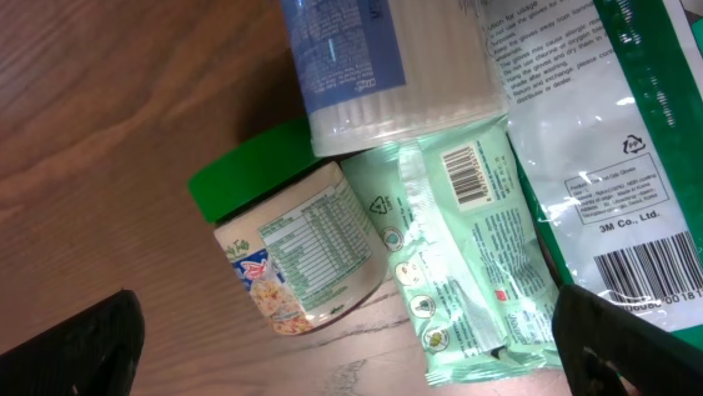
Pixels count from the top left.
Q: My fingers vs the green-lidded jar: how far apart, left to right?
A: Left by 1.8 cm
Q: Would moving the gripper 17 cm in its pointing direction leave it still before the green-lidded jar?
A: No
